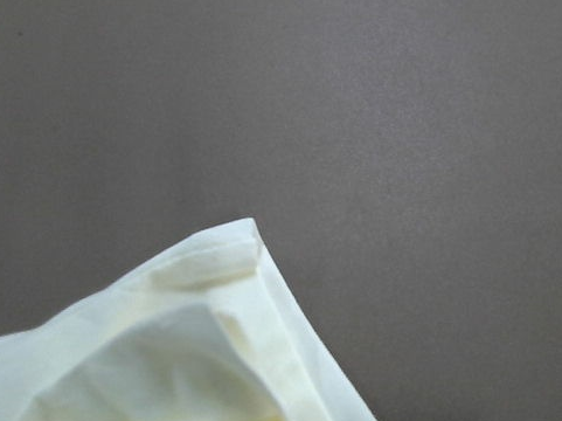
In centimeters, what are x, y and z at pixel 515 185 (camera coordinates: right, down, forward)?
(9.3, -1.0, 21.0)

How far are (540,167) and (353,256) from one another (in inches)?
3.36

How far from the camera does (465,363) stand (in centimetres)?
18.4

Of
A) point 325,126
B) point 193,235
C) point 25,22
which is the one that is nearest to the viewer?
point 193,235

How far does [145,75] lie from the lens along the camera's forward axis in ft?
0.762

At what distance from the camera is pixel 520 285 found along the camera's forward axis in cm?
19.4

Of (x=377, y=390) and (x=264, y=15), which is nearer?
(x=377, y=390)

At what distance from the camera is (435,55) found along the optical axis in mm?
234

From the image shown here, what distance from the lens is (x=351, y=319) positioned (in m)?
0.190

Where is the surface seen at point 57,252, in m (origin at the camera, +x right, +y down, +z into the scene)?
(-0.081, 0.015, 0.201)

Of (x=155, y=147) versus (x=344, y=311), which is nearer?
(x=344, y=311)

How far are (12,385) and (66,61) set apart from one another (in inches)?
5.20

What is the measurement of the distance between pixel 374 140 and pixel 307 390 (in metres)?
0.100

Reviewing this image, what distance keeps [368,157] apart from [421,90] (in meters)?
0.040

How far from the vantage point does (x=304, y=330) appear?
0.189 m

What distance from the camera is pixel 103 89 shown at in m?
0.230

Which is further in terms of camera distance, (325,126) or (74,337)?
(325,126)

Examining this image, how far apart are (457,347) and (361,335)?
0.034m

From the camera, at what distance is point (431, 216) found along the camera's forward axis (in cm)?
20.5

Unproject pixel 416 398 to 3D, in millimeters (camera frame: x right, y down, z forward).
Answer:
(46, 63, 180)

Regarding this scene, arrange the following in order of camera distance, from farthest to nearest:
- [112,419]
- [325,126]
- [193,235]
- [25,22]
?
1. [25,22]
2. [325,126]
3. [193,235]
4. [112,419]

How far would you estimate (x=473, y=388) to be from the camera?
180 mm

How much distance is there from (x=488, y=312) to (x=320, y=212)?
0.234 ft
